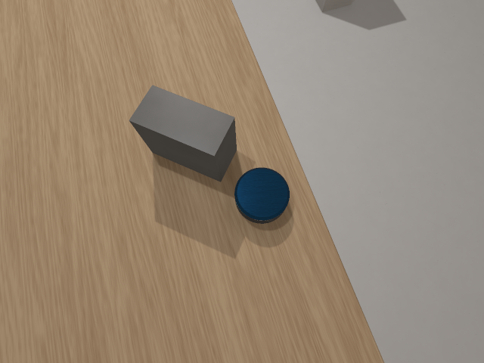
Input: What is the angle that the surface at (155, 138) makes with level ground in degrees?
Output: 90 degrees
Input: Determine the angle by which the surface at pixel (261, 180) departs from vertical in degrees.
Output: 90 degrees
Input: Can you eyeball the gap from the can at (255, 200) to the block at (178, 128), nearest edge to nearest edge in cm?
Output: 3 cm
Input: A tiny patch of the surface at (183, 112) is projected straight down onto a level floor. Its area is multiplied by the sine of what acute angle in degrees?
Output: 90 degrees
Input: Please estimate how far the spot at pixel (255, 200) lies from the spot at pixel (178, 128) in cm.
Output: 15 cm
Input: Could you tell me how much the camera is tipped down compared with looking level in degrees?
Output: 71 degrees
